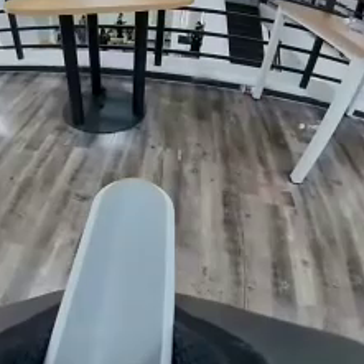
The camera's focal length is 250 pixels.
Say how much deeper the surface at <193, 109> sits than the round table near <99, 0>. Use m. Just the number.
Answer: 0.88
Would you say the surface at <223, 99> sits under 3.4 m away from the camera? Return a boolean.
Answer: True
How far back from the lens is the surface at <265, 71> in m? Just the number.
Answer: 1.76
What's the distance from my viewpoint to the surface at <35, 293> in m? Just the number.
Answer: 0.74
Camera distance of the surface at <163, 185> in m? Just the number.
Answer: 1.20
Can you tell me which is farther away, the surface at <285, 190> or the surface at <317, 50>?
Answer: surface at <317, 50>
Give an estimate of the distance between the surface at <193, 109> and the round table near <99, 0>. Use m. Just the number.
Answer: 0.99
